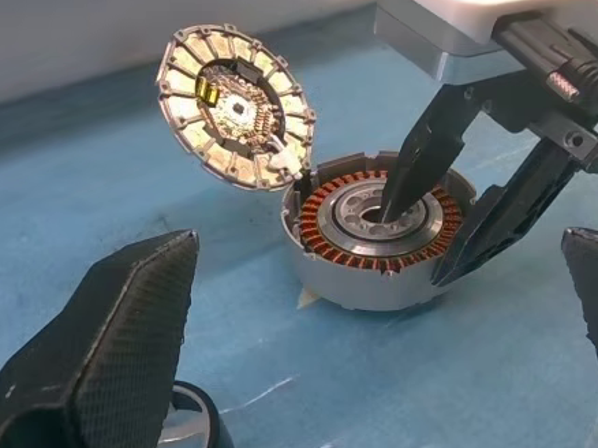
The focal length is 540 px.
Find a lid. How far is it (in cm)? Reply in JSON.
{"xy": [232, 100], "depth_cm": 26.7}
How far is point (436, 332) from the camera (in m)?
0.234
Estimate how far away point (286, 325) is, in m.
0.247
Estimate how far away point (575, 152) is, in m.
0.185
